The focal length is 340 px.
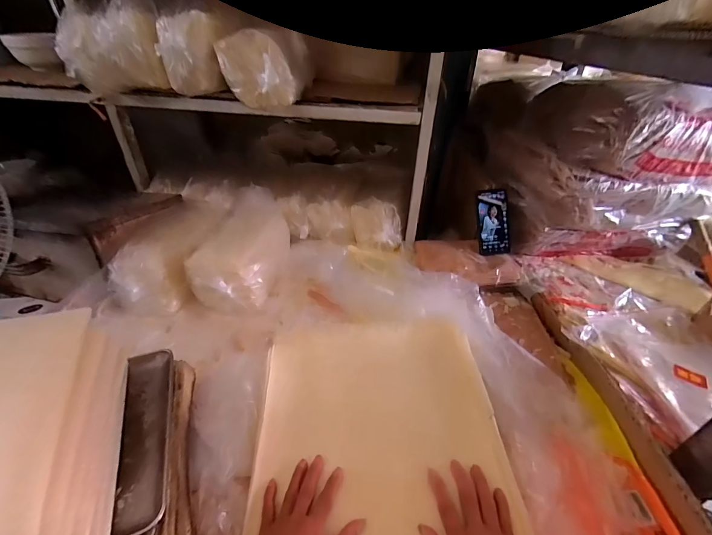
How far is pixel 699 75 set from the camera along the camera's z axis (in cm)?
41.1

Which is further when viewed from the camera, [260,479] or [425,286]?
[425,286]

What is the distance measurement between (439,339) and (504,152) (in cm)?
57.5

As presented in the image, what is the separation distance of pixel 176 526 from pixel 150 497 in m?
0.041

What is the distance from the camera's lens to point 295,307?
708 mm

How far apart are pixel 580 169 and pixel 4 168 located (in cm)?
167.8

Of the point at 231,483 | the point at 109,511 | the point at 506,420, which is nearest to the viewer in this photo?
the point at 109,511

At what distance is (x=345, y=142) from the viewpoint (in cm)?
115.1

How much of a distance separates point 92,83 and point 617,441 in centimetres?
114.7

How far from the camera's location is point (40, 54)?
0.902m

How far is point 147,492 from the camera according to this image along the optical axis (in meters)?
0.353

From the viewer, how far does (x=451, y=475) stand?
444 millimetres

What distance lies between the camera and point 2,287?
2.566ft

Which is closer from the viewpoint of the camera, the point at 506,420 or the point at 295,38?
the point at 506,420

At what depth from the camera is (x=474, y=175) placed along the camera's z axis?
928mm

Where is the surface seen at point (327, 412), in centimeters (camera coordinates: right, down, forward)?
(-4.4, 22.3, 52.1)

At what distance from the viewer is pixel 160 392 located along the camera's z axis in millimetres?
444

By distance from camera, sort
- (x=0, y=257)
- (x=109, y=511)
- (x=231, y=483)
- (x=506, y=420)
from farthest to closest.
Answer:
(x=0, y=257), (x=506, y=420), (x=231, y=483), (x=109, y=511)

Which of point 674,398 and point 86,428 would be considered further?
point 674,398

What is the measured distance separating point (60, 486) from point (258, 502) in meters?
0.214

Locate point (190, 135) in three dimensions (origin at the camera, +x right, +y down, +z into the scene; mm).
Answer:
(-573, -456, 1171)

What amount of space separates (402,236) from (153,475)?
680 mm

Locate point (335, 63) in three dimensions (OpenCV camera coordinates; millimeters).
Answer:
(-58, -566, 938)
